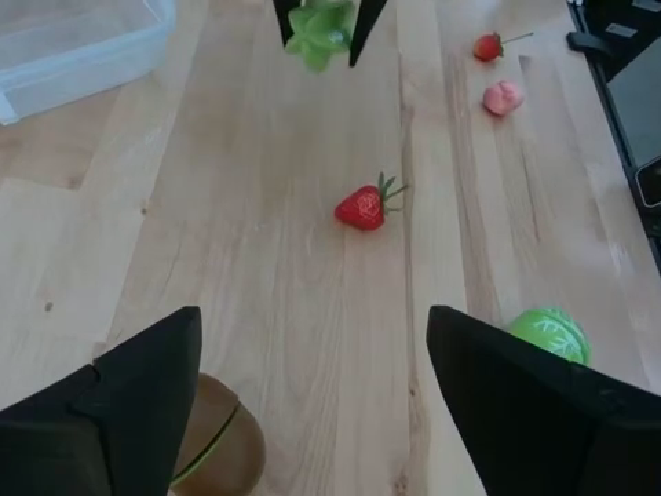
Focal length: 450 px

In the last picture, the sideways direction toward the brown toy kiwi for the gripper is left.
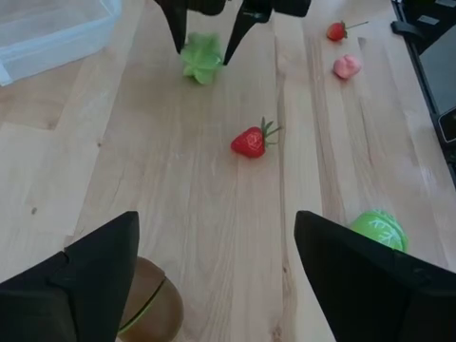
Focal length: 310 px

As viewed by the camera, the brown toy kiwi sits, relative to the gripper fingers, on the left.
